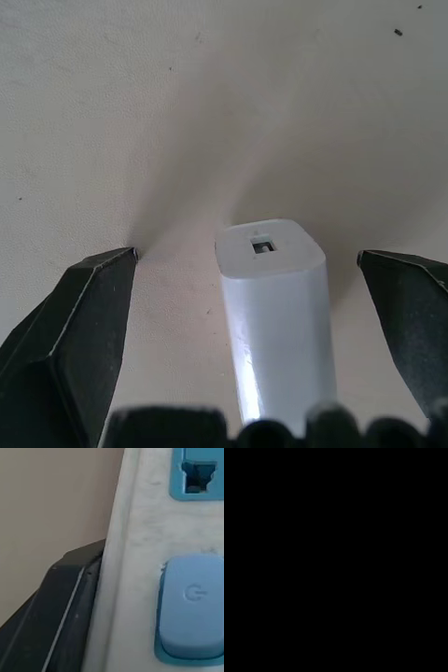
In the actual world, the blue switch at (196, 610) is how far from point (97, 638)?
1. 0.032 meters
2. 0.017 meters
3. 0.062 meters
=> 2
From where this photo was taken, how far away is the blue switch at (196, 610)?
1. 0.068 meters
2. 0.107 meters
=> 1
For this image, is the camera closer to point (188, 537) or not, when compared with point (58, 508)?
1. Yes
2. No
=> 1
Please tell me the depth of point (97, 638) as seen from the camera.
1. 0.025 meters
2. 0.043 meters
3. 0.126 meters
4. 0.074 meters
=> 4
